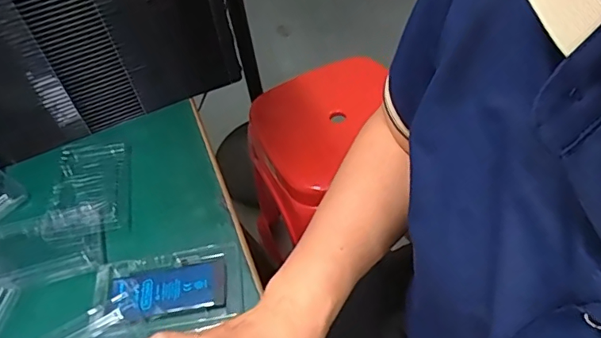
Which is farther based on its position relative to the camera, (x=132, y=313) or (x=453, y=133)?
(x=132, y=313)

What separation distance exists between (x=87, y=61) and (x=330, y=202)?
311 mm

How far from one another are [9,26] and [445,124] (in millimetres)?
423

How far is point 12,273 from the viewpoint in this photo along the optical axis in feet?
1.49

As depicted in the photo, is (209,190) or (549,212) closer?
(549,212)

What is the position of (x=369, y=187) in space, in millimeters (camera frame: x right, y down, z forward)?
(57, 15, 414)

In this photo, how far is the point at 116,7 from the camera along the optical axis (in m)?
0.51

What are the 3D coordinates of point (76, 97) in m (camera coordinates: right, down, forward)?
(-0.244, -0.078, 0.554)

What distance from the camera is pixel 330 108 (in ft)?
3.10

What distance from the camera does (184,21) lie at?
555mm

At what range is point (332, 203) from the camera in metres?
0.42

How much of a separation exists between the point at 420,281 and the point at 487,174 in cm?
9.7

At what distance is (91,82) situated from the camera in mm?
554

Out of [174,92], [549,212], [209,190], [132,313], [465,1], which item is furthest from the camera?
[174,92]

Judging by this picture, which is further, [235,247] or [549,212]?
[235,247]

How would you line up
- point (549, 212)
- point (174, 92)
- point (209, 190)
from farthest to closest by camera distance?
1. point (174, 92)
2. point (209, 190)
3. point (549, 212)

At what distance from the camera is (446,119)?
27.7cm

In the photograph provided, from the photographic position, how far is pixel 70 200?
1.686 feet

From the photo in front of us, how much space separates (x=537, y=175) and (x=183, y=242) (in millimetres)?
338

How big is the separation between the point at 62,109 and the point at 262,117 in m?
0.40

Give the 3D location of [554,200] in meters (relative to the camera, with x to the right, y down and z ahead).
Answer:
(0.112, 0.014, 0.222)

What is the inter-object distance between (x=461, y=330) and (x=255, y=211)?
1.14 m

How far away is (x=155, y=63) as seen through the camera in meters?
0.57
